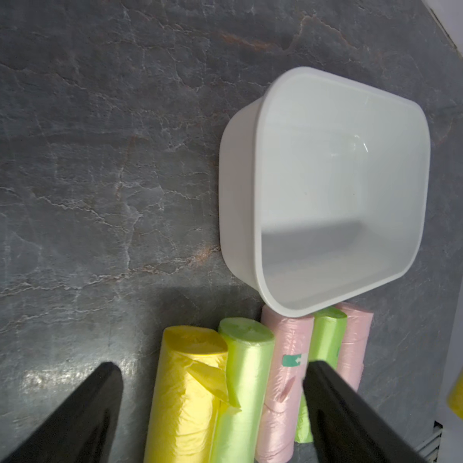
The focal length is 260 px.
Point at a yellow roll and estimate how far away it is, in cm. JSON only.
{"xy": [191, 392], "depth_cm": 17.9}
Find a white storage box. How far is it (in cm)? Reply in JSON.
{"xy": [325, 153], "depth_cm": 28.7}
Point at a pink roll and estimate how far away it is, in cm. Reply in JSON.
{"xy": [291, 330], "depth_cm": 23.3}
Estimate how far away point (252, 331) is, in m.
0.224
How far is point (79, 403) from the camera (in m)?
0.076
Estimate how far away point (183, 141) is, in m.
0.202
